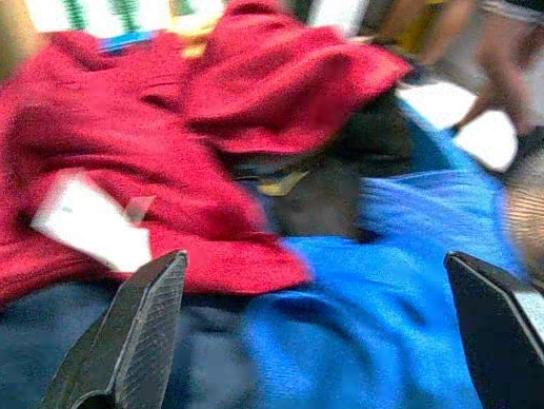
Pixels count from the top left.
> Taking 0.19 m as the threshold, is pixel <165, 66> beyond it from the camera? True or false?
true
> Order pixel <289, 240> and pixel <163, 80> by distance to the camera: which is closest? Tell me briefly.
Pixel <289, 240>.
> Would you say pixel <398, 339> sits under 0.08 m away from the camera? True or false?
false
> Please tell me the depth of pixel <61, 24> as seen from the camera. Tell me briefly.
About 0.311 m from the camera.
